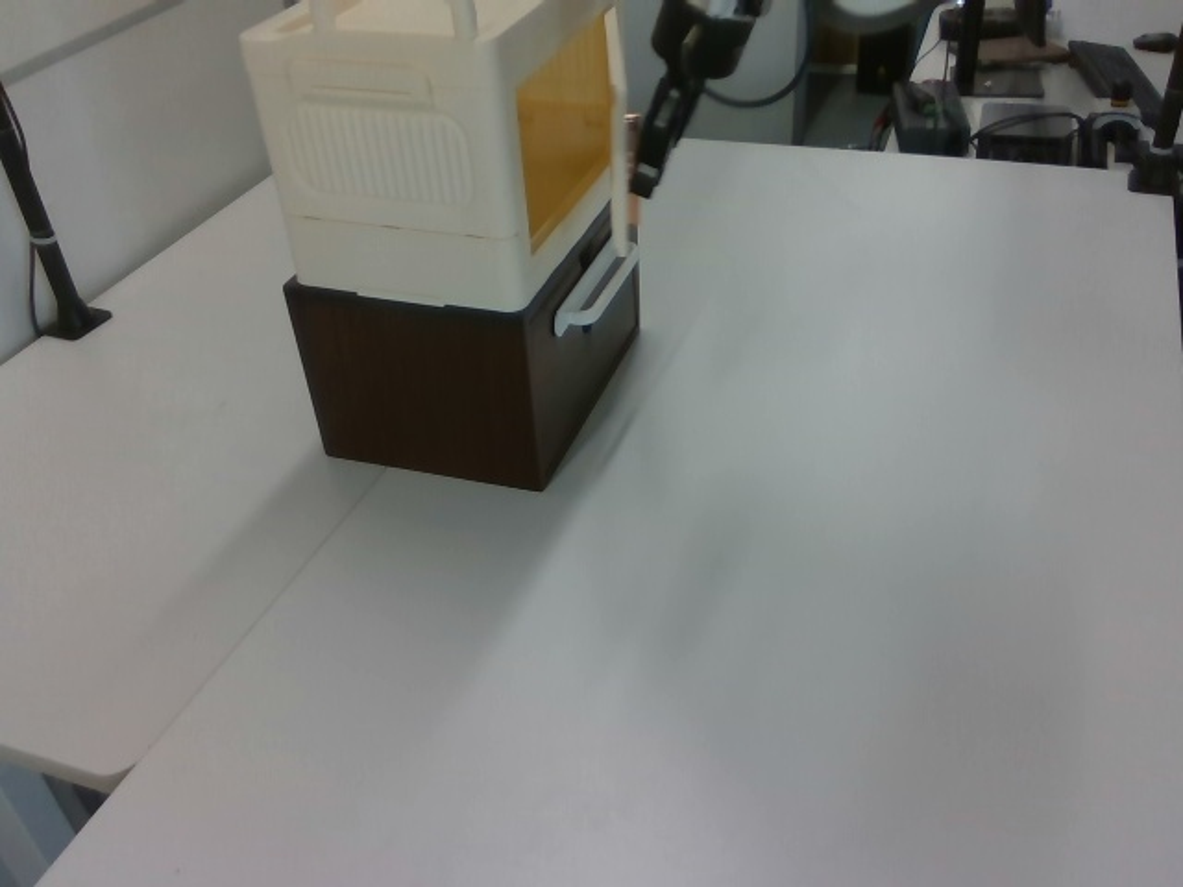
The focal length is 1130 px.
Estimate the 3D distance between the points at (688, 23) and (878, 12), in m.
0.176
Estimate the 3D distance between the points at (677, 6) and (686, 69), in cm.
4.8
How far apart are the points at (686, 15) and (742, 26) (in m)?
0.048
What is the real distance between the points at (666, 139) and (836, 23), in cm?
18.5
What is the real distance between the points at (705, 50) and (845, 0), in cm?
16.2
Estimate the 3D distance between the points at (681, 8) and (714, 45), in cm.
3.9
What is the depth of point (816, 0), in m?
0.766
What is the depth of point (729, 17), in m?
0.865
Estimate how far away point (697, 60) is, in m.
0.898
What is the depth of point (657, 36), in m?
0.911
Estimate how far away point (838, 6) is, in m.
0.757
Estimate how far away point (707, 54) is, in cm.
89.4
